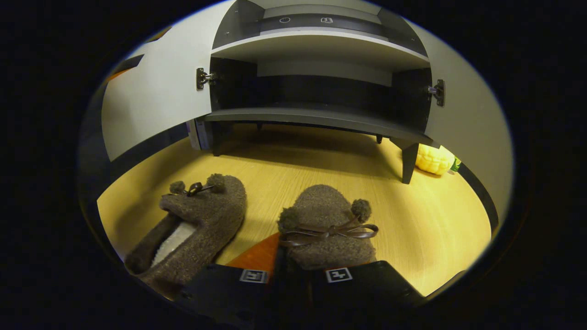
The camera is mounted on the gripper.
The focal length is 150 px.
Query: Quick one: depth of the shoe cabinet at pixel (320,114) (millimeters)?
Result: Somewhere near 232 mm.
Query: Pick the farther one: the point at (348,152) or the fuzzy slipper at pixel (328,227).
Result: The point at (348,152) lies farther out.
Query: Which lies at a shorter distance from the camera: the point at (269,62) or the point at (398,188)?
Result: The point at (398,188), I think.
